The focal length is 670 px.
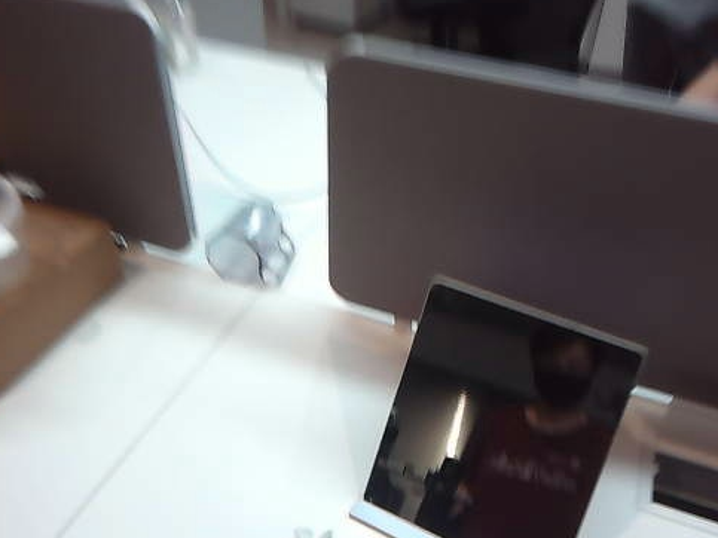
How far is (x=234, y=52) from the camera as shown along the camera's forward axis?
160.0cm

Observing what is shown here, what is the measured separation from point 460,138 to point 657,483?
16.05 inches

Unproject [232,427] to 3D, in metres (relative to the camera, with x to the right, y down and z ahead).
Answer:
(-0.138, 0.172, 0.732)

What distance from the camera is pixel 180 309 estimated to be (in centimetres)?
88.4

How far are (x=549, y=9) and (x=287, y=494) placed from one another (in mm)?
1964

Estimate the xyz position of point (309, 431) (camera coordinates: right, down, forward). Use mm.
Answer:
(-53, 178, 731)

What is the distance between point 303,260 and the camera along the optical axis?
3.191 ft

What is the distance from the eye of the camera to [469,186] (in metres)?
0.672

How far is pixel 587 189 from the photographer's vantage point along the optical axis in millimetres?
622

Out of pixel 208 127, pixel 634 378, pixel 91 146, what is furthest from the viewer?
pixel 208 127

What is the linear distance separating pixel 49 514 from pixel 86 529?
0.042 m

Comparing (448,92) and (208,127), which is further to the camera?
(208,127)

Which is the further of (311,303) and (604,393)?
(311,303)

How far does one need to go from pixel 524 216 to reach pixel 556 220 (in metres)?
0.032

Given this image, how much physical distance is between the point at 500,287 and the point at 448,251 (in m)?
0.069

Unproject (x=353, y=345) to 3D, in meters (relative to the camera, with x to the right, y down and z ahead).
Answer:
(-0.007, 0.096, 0.838)

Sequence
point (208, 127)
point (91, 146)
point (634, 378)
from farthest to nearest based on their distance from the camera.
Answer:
point (208, 127), point (91, 146), point (634, 378)

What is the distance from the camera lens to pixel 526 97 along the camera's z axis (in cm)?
59.2

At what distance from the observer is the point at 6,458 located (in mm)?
696

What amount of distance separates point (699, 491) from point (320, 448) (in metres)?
0.393

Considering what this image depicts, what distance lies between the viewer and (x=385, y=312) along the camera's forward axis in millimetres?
833

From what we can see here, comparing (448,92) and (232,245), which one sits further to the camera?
(232,245)

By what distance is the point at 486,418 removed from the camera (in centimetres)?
61.6
